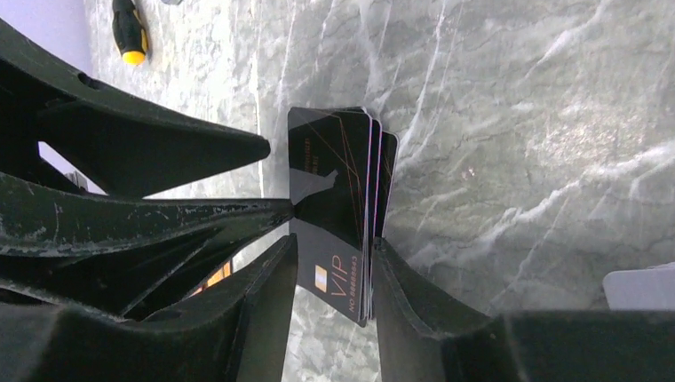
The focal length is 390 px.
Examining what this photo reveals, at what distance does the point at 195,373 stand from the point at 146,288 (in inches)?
4.06

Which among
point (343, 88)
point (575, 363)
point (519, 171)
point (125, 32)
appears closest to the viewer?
point (575, 363)

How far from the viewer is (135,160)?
6.59 inches

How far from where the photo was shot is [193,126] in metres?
0.167

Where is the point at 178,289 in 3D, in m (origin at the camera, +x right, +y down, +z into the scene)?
(-0.066, 0.041, 0.161)

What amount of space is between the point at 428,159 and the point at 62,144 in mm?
136

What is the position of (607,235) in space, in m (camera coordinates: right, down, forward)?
(0.066, 0.011, 0.091)

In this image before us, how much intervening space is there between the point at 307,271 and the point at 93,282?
8.8 centimetres

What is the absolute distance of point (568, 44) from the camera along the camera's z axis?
3.65 inches

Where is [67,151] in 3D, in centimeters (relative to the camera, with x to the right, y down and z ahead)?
(-10.4, -1.5, 15.1)

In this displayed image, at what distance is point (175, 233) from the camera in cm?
13.1

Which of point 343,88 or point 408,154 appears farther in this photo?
point 343,88

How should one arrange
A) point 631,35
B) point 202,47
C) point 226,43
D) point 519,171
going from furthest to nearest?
1. point 202,47
2. point 226,43
3. point 519,171
4. point 631,35

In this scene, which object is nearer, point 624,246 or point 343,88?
point 624,246

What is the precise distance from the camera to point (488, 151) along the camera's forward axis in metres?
0.113

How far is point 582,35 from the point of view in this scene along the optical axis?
0.296ft

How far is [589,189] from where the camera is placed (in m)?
0.093

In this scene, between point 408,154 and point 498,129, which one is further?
point 408,154

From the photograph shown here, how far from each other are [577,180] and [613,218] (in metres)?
0.012

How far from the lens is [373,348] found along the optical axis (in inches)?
6.49

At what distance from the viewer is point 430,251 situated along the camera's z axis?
13.4 cm

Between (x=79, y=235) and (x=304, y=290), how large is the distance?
118 mm

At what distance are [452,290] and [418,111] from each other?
0.202ft
